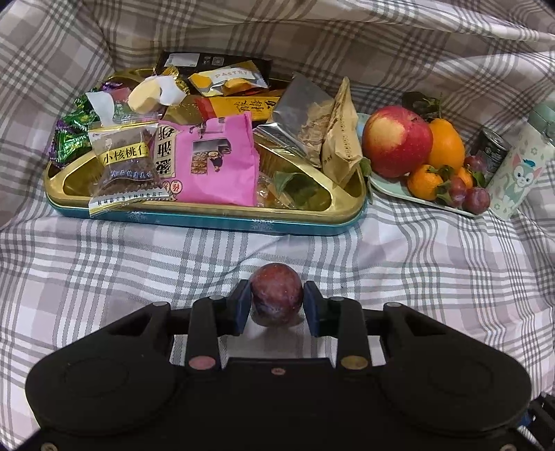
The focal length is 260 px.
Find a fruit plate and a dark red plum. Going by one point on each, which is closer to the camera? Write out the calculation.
Fruit plate: at (392, 189), depth ≈ 25.9 cm
Dark red plum: at (276, 298), depth ≈ 13.1 cm
Compare the depths: 13.1 < 25.9
Closer: dark red plum
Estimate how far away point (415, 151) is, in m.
0.224
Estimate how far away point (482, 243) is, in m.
0.254
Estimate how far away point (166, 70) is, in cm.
22.7
